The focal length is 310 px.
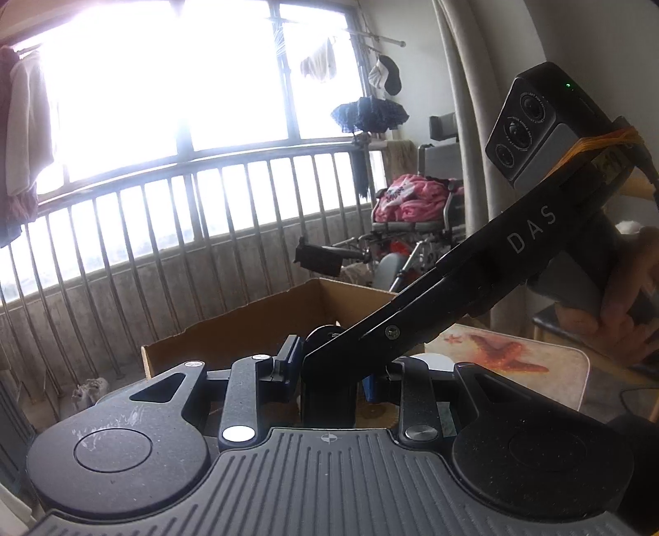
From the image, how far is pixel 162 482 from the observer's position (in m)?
0.040

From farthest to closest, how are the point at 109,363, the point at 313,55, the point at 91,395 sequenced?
1. the point at 313,55
2. the point at 109,363
3. the point at 91,395

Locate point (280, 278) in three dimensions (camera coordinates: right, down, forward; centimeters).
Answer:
(-32.9, 2.8, 171.7)

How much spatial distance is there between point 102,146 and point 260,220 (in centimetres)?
98.6

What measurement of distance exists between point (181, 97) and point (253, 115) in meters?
0.421

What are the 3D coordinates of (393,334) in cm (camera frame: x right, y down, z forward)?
(1.8, 2.0, 9.7)

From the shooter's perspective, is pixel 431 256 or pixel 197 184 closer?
pixel 431 256

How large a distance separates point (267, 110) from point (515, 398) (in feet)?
5.873

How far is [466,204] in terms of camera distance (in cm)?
108.5

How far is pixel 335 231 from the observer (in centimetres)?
185.6

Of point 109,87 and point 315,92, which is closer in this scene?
point 109,87

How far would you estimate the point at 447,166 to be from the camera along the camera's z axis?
1475 millimetres

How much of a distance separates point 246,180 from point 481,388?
1.615 m

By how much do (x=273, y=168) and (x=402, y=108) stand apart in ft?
2.497

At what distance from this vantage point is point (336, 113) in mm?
1469

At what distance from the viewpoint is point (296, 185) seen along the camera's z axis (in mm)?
1678

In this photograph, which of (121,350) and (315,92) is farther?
(315,92)

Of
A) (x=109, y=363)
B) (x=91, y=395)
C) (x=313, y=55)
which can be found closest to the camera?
(x=91, y=395)

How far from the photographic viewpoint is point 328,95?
1.680 m

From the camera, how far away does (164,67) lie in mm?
1187

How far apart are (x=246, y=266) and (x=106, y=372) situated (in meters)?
1.030

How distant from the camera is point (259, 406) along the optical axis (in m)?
0.072

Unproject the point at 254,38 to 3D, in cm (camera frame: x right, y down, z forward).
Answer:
(-49.8, -139.1, 139.0)
